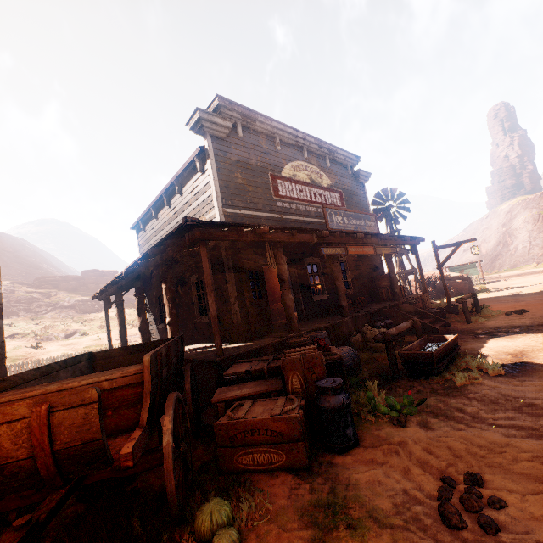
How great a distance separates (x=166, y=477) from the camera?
2.29 metres

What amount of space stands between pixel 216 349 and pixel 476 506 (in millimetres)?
4465

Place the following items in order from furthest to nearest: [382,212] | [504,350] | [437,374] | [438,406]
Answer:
[382,212]
[504,350]
[437,374]
[438,406]

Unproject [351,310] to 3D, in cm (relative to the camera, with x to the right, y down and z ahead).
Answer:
(324, 156, 1098)

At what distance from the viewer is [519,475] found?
2.46 m

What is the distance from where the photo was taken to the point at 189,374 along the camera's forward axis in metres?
4.30

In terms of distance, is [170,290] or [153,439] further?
[170,290]

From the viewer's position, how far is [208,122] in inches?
341

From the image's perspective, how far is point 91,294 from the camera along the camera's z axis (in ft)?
145

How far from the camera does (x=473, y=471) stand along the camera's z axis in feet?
8.47

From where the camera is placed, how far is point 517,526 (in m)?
1.99

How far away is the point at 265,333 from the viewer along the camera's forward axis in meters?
7.70

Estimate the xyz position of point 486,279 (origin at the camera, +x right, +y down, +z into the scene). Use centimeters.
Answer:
(2607, 98, 3291)

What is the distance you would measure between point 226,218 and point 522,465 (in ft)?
26.1

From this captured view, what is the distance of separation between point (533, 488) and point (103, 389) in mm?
3853

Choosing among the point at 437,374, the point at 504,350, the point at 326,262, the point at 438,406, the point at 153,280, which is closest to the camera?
the point at 438,406

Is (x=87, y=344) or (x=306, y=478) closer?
(x=306, y=478)

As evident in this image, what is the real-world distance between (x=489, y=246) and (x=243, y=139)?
65.5m

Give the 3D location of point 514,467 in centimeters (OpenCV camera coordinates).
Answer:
(228, 184, 255)

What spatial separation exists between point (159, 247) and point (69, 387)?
4.53 metres

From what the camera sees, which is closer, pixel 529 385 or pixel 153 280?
pixel 529 385

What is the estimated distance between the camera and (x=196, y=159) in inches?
354

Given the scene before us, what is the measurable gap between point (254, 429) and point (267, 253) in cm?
433
